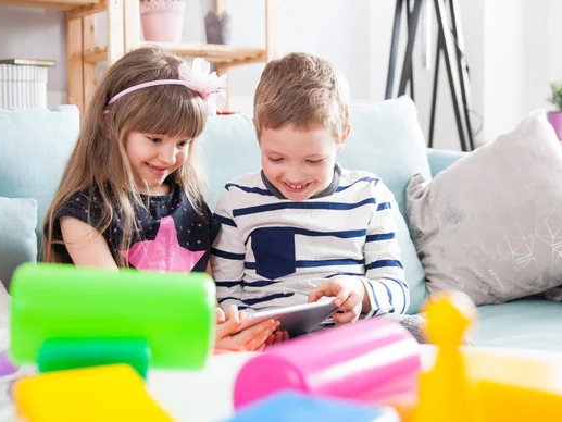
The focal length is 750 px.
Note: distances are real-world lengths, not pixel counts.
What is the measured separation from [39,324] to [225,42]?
2.60 meters

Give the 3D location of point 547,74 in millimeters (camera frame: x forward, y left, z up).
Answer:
(3312, -1161, 595)

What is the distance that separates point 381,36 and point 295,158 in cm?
256

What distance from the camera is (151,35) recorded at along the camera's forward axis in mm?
2723

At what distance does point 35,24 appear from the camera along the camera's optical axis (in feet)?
8.83

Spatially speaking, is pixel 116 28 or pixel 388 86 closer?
pixel 116 28

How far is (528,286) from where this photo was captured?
173cm

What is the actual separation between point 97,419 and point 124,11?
7.57ft

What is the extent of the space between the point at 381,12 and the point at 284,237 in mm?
2564

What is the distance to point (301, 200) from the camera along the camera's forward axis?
138 centimetres

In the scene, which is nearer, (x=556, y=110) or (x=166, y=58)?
(x=166, y=58)

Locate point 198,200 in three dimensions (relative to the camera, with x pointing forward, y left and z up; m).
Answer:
(1.43, 0.16, 0.02)

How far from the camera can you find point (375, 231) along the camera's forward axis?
1401 mm

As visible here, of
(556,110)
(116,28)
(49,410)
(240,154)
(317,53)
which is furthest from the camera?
(317,53)

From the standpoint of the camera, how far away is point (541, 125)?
181 cm

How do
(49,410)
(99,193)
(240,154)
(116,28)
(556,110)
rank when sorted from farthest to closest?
(556,110) → (116,28) → (240,154) → (99,193) → (49,410)

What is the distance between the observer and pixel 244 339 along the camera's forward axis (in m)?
1.02

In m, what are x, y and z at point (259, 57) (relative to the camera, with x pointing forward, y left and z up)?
(2.97, 0.09, 0.61)

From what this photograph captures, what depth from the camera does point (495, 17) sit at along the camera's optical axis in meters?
3.31

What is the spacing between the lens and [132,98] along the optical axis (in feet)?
4.24

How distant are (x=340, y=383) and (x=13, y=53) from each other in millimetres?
2516

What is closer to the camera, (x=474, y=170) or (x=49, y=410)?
(x=49, y=410)

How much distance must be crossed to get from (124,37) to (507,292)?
151cm
